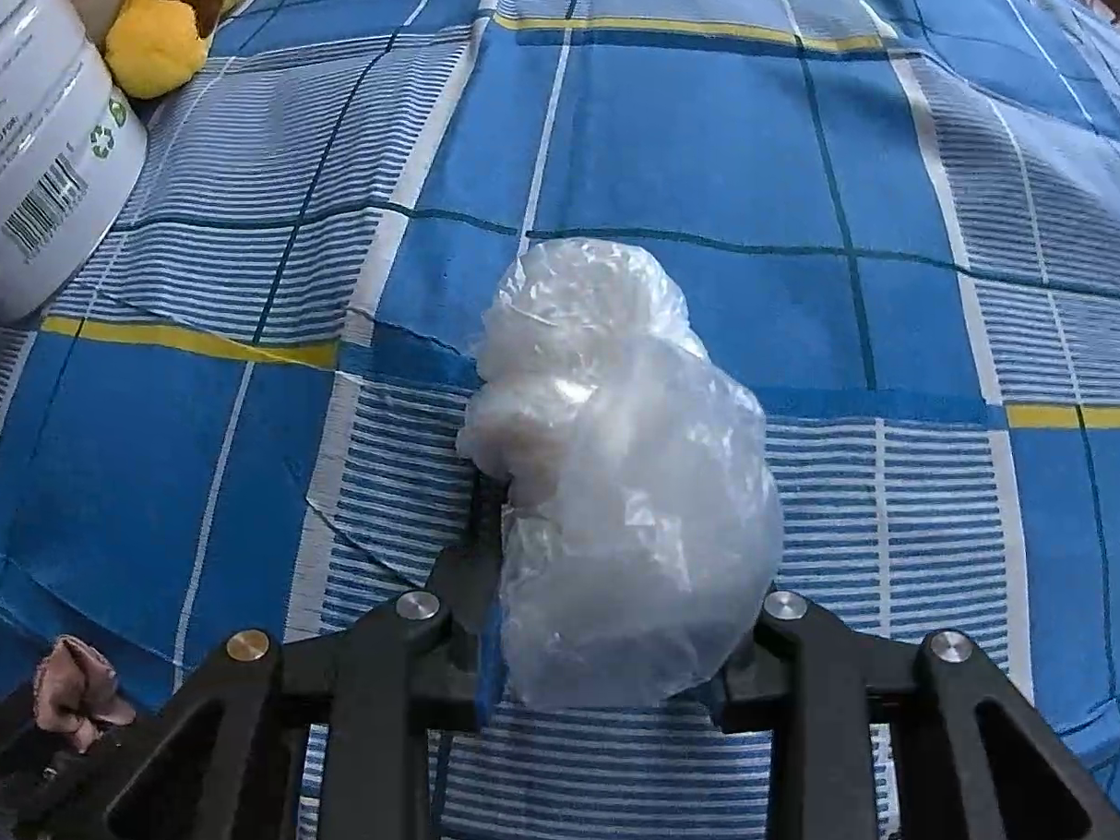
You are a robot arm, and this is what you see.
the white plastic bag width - 42 millimetres
